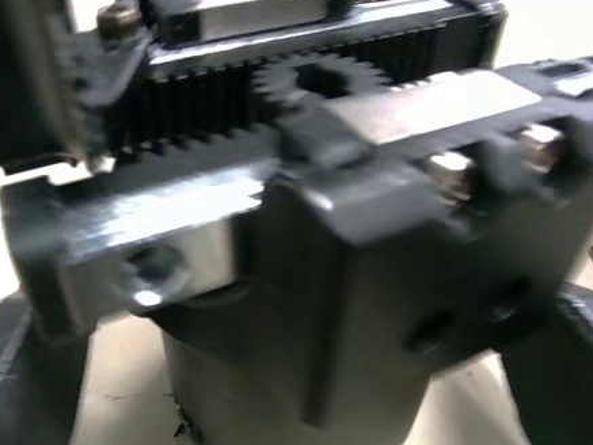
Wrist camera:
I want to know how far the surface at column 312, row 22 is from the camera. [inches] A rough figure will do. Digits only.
3
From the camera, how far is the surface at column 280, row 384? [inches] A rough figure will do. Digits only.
3
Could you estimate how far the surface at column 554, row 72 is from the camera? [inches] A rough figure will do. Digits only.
3
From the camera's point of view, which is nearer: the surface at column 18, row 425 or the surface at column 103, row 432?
surface at column 18, row 425
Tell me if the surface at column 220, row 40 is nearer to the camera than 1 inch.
nope
